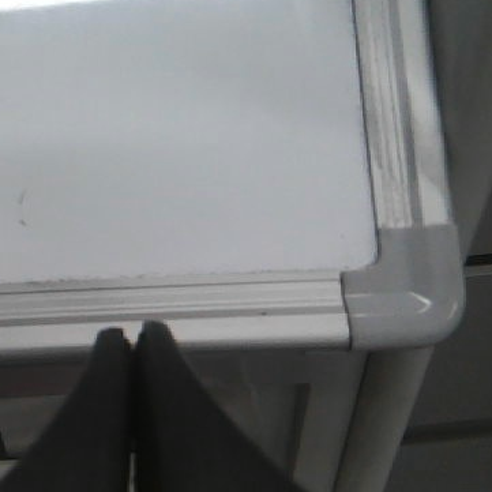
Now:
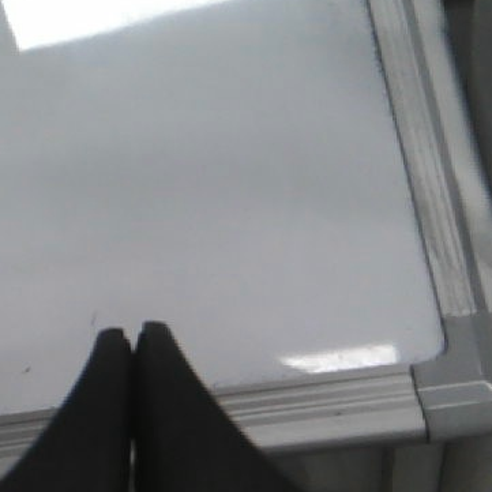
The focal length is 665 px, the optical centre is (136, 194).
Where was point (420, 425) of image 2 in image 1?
[344, 332]
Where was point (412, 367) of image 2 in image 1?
[342, 274]
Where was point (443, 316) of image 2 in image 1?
[378, 227]
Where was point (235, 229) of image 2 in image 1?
[179, 121]
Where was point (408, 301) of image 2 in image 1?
[345, 209]
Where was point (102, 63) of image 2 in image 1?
out of view
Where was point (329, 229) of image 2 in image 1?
[275, 130]
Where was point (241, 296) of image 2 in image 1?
[178, 189]
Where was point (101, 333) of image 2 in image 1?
on the gripper
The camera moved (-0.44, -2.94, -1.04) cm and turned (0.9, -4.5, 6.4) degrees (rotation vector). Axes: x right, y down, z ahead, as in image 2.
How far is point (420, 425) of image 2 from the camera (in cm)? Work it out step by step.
Match in image 1: (344, 332)
Lens distortion: small
With the camera's turn undone = (344, 332) rotated by (-0.9, 4.5, -6.4) degrees = (419, 319)
Shift in y = 319 - 425 = -106 px
Pixels from centre = 319 - 194 = 125 px
Depth = (focal length × move down - pixels from centre × move ahead) / shift = (665 × (-2.94) - 125 × (-1.04)) / (-106) = (-1955.1 - (-130)) / (-106) = -1825.1 / (-106) = 17.2 cm
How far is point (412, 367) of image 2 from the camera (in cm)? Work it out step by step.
Match in image 1: (342, 274)
Lens distortion: small
With the camera's turn undone = (342, 274) rotated by (-0.9, 4.5, -6.4) degrees = (410, 260)
Shift in y = 260 - 367 = -107 px
Pixels from centre = 260 - 194 = 66 px
Depth = (focal length × move down - pixels from centre × move ahead) / shift = (665 × (-2.94) - 66 × (-1.04)) / (-107) = (-1955.1 - (-68.64)) / (-107) = -1886.46 / (-107) = 17.6 cm
